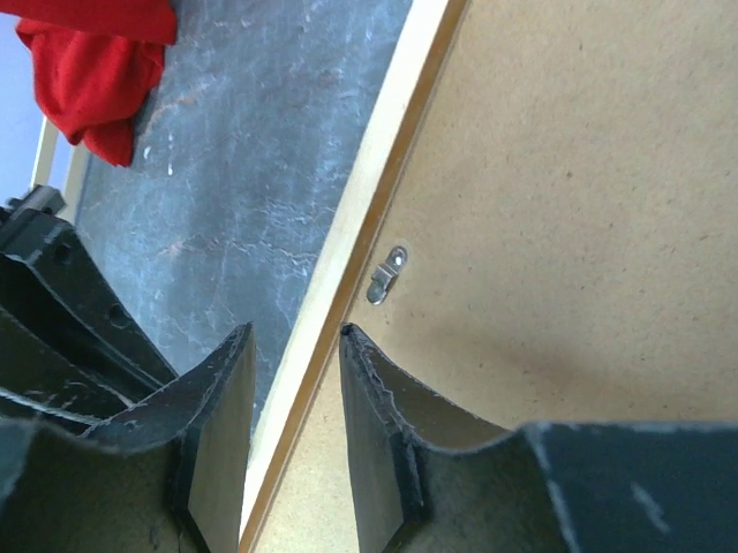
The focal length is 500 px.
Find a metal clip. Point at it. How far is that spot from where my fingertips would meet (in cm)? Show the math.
Where the fingertips would meet: pixel (296, 334), depth ≈ 15.0 cm
Metal clip: pixel (388, 271), depth ≈ 17.2 cm
Forward = object depth − fingertip depth = 17.2 − 15.0 = 2.2 cm
Right of the fingertips ≈ 3.1 cm
Down from the fingertips ≈ -1.9 cm
Total distance = √(forward² + right² + down²) = √(2.2² + 3.1² + (-1.9)²) = 4.2 cm
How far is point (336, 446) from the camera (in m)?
0.188
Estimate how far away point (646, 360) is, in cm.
11.5
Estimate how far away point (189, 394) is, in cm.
9.1
